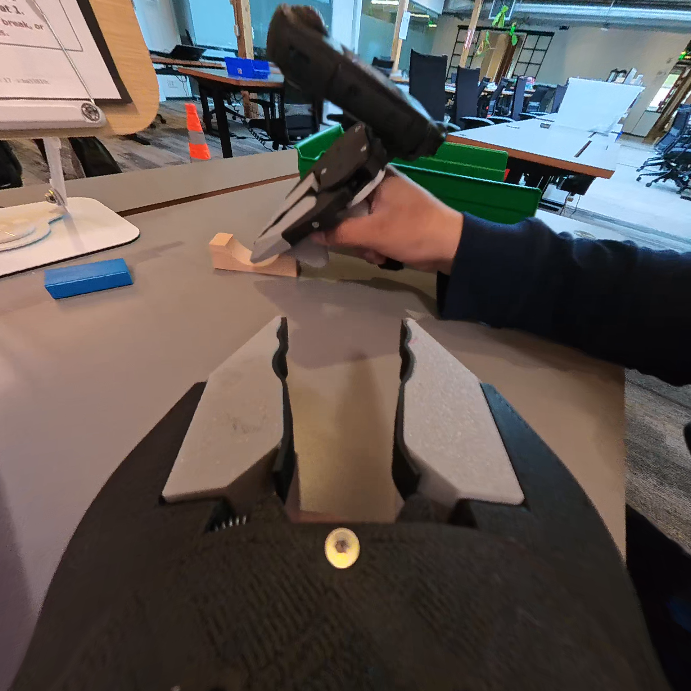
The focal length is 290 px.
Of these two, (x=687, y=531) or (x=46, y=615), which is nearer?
(x=46, y=615)

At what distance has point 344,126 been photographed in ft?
6.579

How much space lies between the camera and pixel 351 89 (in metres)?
0.180

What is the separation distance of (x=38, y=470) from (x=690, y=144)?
23.088 feet

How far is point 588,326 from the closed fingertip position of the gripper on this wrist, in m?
0.237

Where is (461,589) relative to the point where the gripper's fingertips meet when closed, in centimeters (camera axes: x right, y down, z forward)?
(1.8, 5.2, -10.8)

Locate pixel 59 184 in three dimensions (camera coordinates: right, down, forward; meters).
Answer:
(-0.321, -0.181, 0.326)

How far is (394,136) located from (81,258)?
337mm

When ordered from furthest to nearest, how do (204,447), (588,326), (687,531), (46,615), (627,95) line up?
1. (627,95)
2. (687,531)
3. (588,326)
4. (204,447)
5. (46,615)

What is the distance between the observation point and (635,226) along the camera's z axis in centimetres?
301.9

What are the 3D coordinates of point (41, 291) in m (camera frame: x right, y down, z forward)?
(-0.277, -0.049, 0.264)

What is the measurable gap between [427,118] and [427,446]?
224mm

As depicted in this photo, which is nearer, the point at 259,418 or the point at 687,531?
the point at 259,418

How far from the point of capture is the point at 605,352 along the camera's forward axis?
26.3 centimetres

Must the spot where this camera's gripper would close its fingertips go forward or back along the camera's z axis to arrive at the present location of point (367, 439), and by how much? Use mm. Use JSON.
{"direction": "forward", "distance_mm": 41}

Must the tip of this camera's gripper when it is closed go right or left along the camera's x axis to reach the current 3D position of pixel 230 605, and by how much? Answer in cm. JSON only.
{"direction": "left", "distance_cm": 1.7}

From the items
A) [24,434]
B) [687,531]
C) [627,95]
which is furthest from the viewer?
[627,95]

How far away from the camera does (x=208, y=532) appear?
5.6 centimetres

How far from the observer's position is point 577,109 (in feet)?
8.230

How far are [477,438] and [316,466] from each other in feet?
0.415

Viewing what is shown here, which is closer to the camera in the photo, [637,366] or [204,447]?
[204,447]

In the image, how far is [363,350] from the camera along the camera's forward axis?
0.834 feet

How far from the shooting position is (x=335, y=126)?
18.22 inches

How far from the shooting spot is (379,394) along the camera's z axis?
0.222m

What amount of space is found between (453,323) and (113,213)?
44.8cm

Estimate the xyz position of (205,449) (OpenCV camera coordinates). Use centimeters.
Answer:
(-3.4, 2.5, 7.1)
